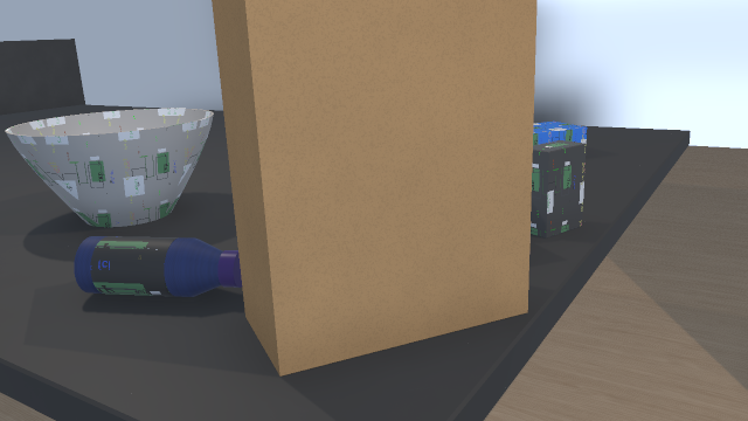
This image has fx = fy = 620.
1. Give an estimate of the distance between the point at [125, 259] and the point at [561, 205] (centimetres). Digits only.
40.7
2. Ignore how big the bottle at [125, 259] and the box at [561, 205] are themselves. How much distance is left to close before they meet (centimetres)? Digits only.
28.4
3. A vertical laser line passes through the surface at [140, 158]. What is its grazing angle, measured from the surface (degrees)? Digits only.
26
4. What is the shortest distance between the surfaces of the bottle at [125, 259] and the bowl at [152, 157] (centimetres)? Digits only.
13.6
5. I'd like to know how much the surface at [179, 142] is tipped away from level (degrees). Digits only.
67
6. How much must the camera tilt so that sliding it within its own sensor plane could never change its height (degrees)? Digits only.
74
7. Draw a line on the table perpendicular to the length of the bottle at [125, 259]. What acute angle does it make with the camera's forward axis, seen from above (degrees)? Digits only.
10
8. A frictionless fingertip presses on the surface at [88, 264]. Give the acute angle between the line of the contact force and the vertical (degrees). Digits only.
69
